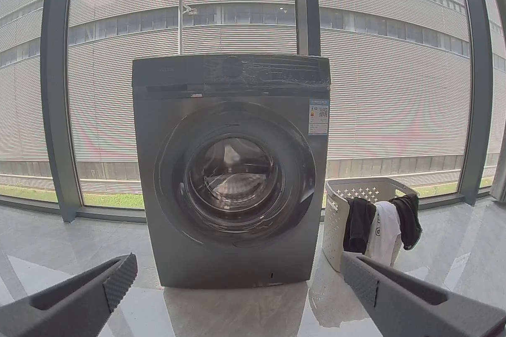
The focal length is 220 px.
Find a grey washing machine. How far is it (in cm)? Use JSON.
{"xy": [233, 132], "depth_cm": 63.3}
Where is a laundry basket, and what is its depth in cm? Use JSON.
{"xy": [374, 189], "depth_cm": 95.8}
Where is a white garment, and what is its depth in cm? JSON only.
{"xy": [386, 232], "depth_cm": 67.4}
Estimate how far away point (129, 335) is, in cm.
53.0
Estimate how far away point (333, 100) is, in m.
1.129
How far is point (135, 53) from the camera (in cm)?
112.2
